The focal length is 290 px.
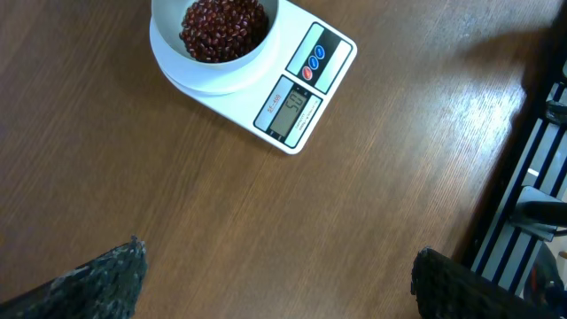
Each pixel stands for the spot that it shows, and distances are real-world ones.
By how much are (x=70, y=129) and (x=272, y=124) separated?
9.70 inches

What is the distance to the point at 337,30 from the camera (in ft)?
1.10

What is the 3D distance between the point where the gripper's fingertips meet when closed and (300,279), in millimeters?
259

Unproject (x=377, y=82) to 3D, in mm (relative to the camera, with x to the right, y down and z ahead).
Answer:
(114, -94, 349)

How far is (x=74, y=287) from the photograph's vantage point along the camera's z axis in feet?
0.21

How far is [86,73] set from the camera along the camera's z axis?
351 mm

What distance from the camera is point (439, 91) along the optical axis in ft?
1.14

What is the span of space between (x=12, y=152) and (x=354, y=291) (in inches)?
17.28

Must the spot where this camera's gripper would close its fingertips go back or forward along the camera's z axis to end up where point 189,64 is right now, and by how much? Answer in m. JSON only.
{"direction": "forward", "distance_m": 0.195}

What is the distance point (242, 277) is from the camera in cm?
33.1

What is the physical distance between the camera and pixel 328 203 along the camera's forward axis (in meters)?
0.34

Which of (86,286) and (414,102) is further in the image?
(414,102)

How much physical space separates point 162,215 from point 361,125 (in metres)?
0.26

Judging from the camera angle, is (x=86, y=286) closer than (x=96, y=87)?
Yes

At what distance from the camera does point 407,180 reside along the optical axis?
0.34 m

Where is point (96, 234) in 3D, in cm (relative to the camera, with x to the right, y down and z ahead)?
(-22.1, 8.7, 33.5)

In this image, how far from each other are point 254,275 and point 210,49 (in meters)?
0.25

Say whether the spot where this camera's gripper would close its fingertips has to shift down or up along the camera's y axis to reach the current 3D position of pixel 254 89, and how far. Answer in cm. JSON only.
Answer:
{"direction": "up", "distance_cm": 11.4}

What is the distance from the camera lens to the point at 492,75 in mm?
350

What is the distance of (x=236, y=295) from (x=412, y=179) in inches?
9.67

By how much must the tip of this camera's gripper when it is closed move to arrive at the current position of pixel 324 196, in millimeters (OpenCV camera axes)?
(49, 9, 243)

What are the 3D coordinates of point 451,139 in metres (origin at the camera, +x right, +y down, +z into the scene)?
(0.201, -0.025, 0.344)

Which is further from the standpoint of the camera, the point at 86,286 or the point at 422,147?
the point at 422,147

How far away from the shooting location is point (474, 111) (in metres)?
0.35

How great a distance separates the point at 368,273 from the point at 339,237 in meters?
0.05
